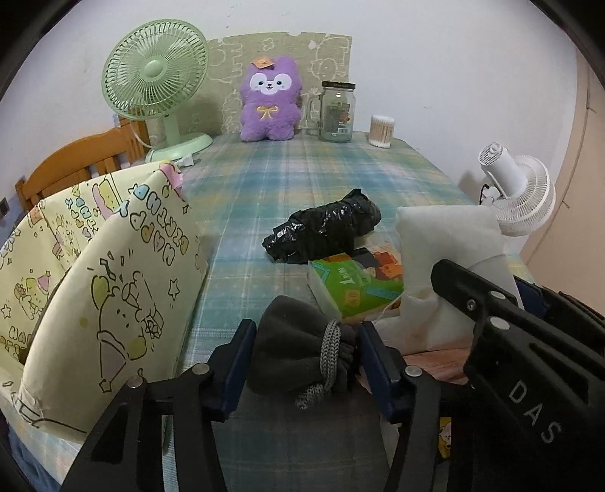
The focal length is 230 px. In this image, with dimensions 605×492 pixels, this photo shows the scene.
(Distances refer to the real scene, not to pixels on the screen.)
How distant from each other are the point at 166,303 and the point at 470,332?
163 millimetres

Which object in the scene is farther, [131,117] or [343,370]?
[131,117]

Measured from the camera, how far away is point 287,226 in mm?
167

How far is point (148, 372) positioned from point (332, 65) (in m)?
0.64

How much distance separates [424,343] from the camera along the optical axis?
4.32 inches

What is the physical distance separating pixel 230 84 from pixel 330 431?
2.161 ft

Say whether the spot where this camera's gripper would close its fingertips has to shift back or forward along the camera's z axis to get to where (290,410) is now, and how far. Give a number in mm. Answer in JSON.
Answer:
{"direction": "back", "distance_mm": 18}

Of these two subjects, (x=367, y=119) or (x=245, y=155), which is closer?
(x=245, y=155)

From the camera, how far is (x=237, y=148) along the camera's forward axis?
0.42 m

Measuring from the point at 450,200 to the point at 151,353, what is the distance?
0.39 meters

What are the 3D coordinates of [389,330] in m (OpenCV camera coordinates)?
(0.045, 0.035, 0.117)

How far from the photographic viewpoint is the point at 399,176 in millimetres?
338

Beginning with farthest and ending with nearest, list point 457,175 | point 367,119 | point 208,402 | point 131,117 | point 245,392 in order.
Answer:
1. point 457,175
2. point 367,119
3. point 131,117
4. point 245,392
5. point 208,402

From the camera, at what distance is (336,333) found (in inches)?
4.26

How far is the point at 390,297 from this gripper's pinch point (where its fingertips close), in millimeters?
57

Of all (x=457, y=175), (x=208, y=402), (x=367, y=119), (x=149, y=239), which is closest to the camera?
(x=208, y=402)

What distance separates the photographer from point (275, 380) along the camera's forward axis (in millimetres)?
100

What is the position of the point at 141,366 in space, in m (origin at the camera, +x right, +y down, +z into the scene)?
(-0.076, 0.048, 0.082)

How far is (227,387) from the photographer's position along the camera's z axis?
0.223ft

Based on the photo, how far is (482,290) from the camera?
7.7 cm

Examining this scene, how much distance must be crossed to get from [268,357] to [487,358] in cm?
9.2

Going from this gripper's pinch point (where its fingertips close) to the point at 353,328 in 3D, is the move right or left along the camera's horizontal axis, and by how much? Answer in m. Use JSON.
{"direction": "right", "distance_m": 0.025}

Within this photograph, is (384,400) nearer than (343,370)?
Yes

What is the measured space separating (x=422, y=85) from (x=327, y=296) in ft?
2.13

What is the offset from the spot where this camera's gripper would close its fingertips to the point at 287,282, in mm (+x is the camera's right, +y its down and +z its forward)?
(-13, -21, 48)

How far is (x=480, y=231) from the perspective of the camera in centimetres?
10.0

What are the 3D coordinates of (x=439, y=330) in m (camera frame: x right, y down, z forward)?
(0.070, 0.034, 0.103)
